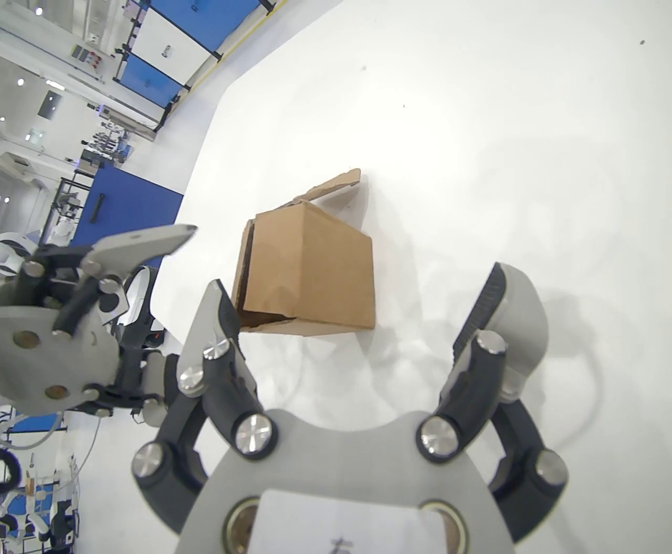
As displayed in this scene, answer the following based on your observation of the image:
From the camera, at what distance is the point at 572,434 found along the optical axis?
11.9 centimetres

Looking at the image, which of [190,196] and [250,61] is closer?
[190,196]

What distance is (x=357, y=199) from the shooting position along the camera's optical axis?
0.815ft

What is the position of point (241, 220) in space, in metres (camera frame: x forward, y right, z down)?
(0.383, -0.157, -0.075)

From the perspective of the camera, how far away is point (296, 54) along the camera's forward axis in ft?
1.43

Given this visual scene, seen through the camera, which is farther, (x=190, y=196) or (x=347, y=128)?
(x=190, y=196)

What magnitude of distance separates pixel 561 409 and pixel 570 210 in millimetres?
109

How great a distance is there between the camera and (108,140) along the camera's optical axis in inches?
171.60

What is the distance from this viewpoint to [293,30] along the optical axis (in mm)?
2262

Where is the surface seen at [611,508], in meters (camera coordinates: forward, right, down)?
(0.102, 0.120, 0.109)

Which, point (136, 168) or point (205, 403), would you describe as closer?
point (205, 403)

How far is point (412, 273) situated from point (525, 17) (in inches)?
9.05

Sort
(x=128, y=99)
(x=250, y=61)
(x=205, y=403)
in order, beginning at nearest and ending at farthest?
(x=205, y=403) → (x=250, y=61) → (x=128, y=99)

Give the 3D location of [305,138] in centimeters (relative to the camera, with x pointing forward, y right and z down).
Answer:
(33.9, -5.3, -17.7)

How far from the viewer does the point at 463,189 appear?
0.19m

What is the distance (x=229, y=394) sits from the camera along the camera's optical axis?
0.221 ft

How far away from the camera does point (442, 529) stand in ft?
0.14

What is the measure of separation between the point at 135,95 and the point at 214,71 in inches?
70.80

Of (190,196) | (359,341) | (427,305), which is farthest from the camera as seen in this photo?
(190,196)

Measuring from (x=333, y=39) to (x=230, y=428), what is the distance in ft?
1.64

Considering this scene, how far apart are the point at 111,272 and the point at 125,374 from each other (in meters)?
0.08

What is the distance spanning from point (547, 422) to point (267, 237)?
18.5 centimetres

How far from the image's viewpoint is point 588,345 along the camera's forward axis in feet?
0.41
